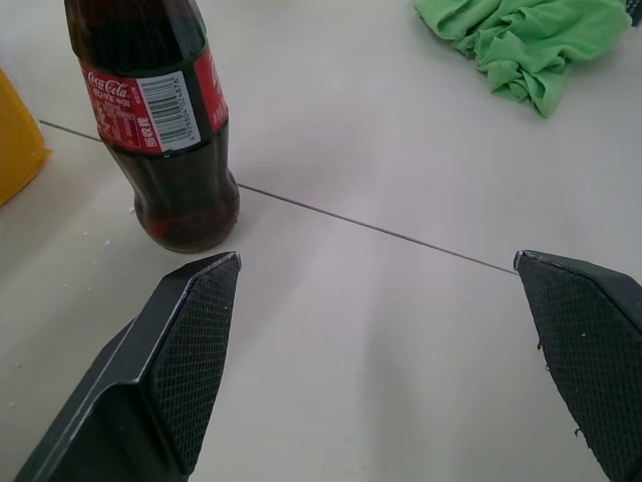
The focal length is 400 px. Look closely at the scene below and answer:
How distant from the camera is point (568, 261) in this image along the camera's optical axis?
0.287 ft

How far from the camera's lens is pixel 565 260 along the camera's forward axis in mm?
88

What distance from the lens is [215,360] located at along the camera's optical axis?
0.080 m

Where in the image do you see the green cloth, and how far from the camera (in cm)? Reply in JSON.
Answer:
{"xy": [526, 40], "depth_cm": 37.6}

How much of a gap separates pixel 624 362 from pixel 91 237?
254 millimetres

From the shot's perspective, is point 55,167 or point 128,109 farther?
point 55,167

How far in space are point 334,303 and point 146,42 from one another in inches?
6.06

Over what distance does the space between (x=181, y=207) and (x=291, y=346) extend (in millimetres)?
92

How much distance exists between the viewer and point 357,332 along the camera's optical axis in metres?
0.216

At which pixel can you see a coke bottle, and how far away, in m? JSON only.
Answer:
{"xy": [166, 119], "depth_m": 0.159}

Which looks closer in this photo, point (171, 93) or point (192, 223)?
point (171, 93)

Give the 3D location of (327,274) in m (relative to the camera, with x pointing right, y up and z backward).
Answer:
(0.006, -0.021, -0.236)

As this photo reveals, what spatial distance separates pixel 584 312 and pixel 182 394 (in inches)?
2.92

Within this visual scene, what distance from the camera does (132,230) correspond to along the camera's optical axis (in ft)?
0.792

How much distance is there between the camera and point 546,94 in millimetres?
356

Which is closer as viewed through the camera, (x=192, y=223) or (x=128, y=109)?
(x=128, y=109)

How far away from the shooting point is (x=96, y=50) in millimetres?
142

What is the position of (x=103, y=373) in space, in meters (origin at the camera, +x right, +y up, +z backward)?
(-0.031, -0.019, -0.057)

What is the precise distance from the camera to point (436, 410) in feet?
0.639
